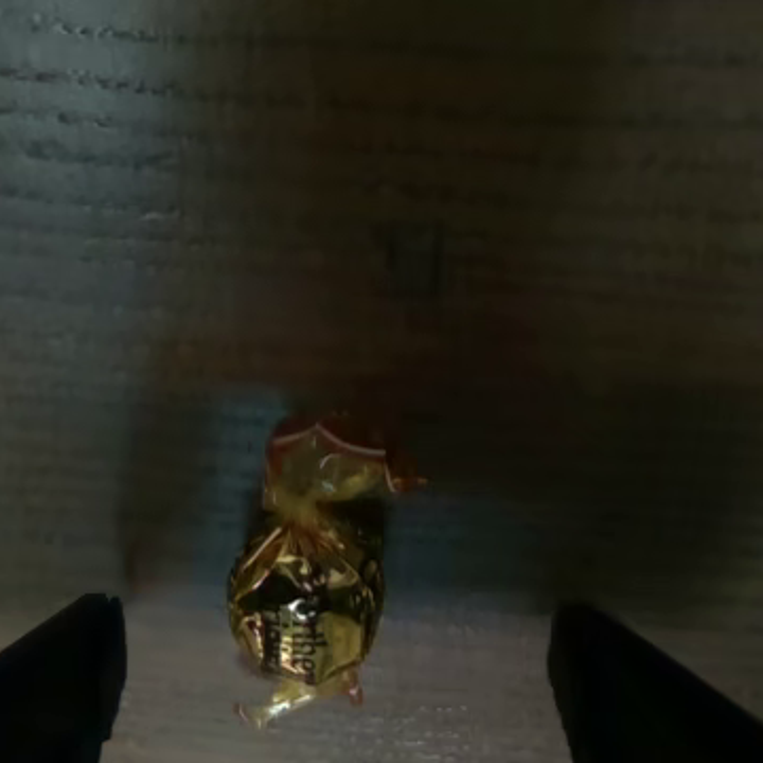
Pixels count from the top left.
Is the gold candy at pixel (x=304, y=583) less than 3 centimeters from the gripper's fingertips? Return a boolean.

True

